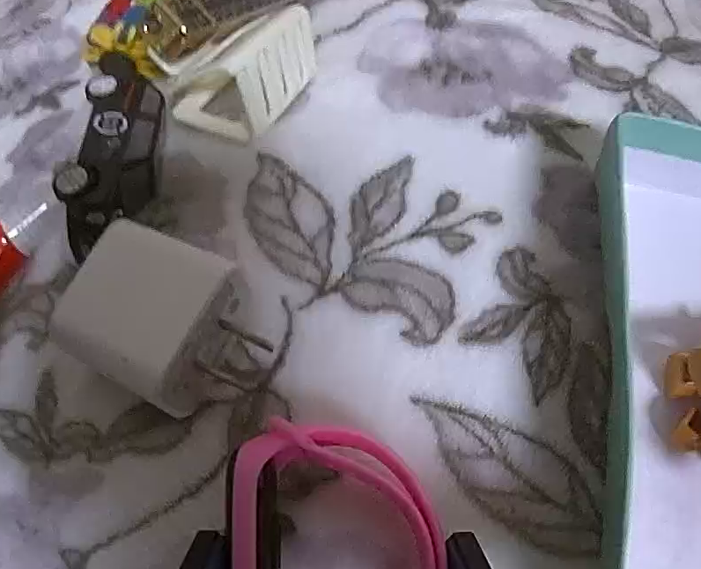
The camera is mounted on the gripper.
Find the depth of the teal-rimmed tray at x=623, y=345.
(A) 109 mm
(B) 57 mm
(A) 109 mm
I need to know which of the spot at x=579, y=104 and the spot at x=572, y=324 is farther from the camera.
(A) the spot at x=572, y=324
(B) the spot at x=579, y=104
(B) the spot at x=579, y=104
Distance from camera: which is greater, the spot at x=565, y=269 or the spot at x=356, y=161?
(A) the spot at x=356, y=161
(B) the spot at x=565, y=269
(A) the spot at x=356, y=161
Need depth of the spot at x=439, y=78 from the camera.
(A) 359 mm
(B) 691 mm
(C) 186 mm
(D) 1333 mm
(C) 186 mm
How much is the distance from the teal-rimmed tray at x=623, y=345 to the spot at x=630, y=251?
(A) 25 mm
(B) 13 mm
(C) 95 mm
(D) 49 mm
(D) 49 mm
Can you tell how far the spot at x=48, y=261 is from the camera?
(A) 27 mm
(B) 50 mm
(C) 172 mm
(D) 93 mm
(C) 172 mm
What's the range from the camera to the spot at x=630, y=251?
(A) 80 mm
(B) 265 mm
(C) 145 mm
(C) 145 mm
